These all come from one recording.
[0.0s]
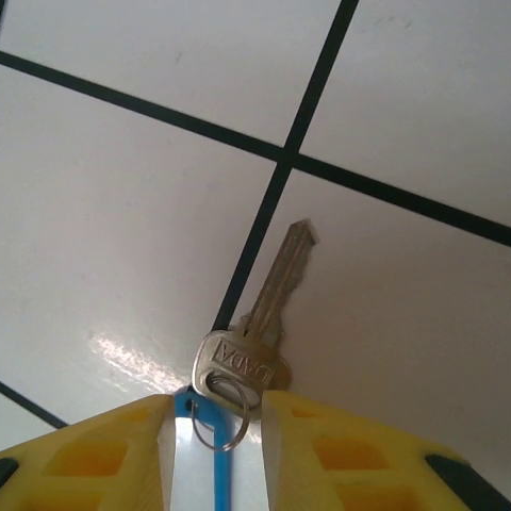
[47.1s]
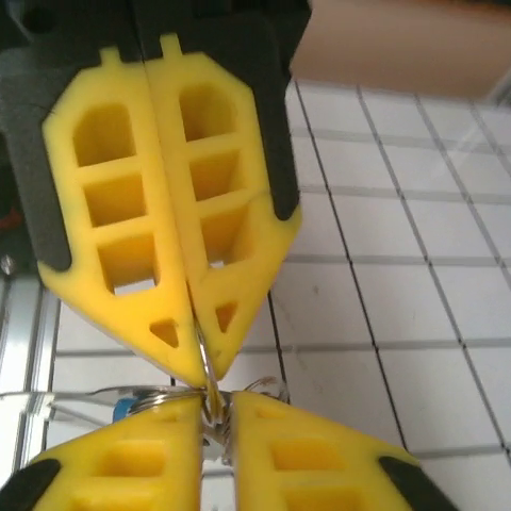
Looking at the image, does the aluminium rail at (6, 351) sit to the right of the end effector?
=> nope
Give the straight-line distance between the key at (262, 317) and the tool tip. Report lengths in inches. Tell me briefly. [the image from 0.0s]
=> Looks like 1.1 in.
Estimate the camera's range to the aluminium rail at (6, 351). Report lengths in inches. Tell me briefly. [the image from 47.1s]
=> About 13.6 in from the camera.
